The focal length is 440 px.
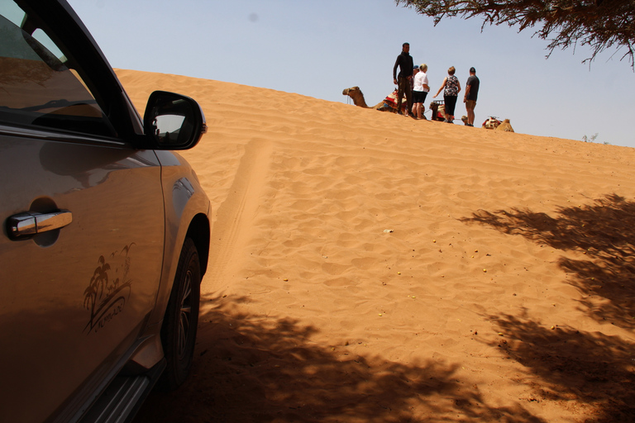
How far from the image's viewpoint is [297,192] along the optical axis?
285 inches

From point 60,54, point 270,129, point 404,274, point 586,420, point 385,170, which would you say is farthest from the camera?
point 270,129

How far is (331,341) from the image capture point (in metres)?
3.54

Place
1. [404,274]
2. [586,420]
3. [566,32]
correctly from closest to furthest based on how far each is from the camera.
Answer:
[586,420]
[404,274]
[566,32]

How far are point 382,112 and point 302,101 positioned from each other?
2382 mm

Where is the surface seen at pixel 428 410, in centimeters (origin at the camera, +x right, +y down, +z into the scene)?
(67, 121, 269)

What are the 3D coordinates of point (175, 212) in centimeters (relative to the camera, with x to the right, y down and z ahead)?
(-69, 1, 215)

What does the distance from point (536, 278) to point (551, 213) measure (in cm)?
267

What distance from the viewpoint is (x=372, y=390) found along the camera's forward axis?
9.46 ft

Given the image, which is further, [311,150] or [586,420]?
[311,150]

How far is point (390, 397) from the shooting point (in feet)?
9.21

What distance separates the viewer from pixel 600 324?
4.27 meters

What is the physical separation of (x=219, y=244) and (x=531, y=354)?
11.8 ft

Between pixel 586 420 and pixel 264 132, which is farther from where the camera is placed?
pixel 264 132

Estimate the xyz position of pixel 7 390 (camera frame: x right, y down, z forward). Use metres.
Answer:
(-0.70, 0.40, 1.00)

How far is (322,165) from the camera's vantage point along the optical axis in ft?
27.8

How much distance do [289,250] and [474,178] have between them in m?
4.89

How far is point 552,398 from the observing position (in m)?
2.91

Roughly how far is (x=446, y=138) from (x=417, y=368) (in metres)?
8.71

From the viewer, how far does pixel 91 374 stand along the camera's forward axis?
4.63 ft

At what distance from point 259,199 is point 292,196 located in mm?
534

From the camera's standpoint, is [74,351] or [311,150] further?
[311,150]

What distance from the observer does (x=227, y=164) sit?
8.39 m
